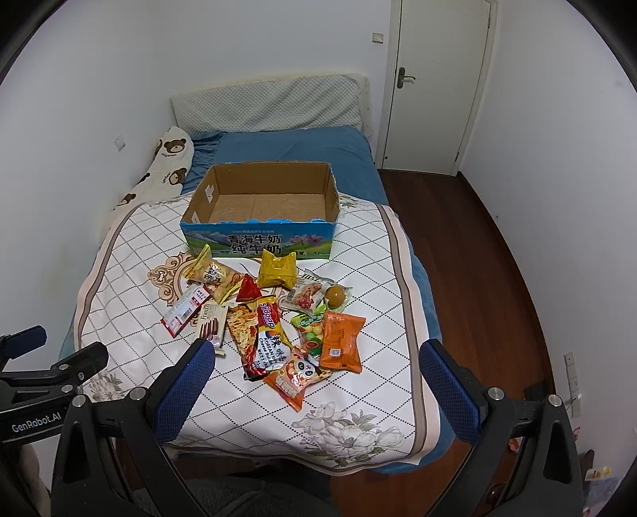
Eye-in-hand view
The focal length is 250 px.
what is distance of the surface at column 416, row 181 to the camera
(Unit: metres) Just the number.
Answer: 1.931
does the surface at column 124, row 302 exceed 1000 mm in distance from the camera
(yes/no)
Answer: no
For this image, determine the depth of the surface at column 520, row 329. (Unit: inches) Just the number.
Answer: 46.0
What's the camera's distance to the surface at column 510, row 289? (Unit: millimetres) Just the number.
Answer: 1338
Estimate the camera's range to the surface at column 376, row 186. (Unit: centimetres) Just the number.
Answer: 120.6
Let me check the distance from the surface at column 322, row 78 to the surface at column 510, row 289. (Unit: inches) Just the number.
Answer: 75.6
